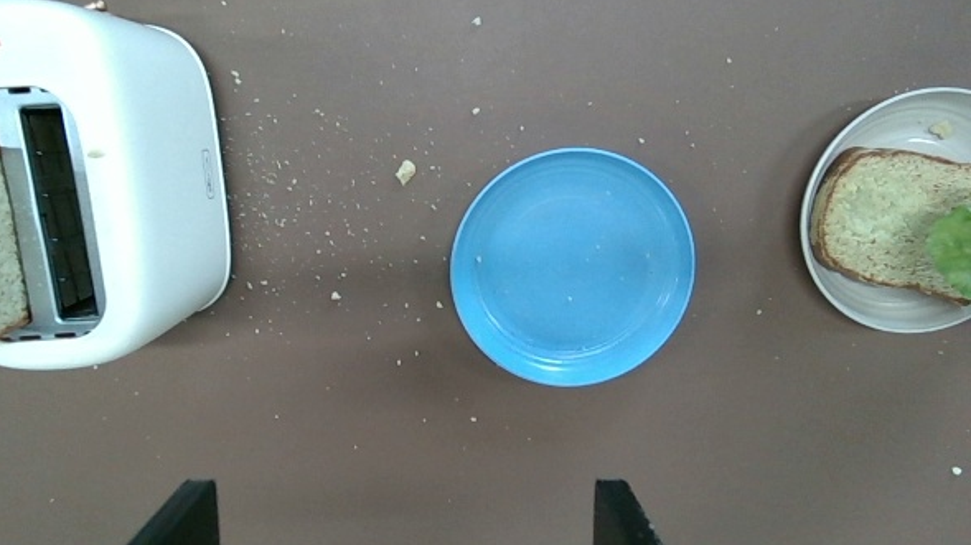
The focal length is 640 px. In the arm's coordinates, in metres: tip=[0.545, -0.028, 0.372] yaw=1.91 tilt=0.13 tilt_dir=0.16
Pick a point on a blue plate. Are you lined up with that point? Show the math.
Blue plate: pixel (572, 257)
Spot straight below the gripper: (447, 228)
Offset right in the picture: about 0.104 m
Offset up in the picture: about -0.025 m
Picture right, in the arm's axes = (cos(yaw), sin(yaw)) = (cos(1.91), sin(1.91)) = (-0.333, 0.943)
Picture up, in the arm's axes = (-sin(yaw), cos(yaw)) = (-0.943, -0.333)
Move = offset right * picture right + offset up * picture up = 0.104 * (-0.333, 0.943) + (-0.025) * (-0.943, -0.333) = (-0.011, 0.106) m
Target = tip + move = (0.545, -0.028) + (-0.011, 0.106) = (0.534, 0.078) m
Distance to move = sqrt((-0.011)^2 + 0.106^2) = 0.107 m
Lined up (within 0.02 m)? 0.107 >= 0.02, so no
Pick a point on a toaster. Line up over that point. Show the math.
Toaster: pixel (93, 101)
Spot straight below the gripper: (447, 228)
Offset right in the picture: about -0.195 m
Offset up in the picture: about 0.105 m
Picture right, in the arm's axes = (cos(yaw), sin(yaw)) = (cos(1.91), sin(1.91)) = (-0.333, 0.943)
Picture up, in the arm's axes = (-sin(yaw), cos(yaw)) = (-0.943, -0.333)
Move = offset right * picture right + offset up * picture up = -0.195 * (-0.333, 0.943) + 0.105 * (-0.943, -0.333) = (-0.034, -0.219) m
Target = tip + move = (0.545, -0.028) + (-0.034, -0.219) = (0.511, -0.247) m
Distance to move = sqrt((-0.034)^2 + (-0.219)^2) = 0.222 m
Already lined up (within 0.02 m)? 0.222 >= 0.02, so no
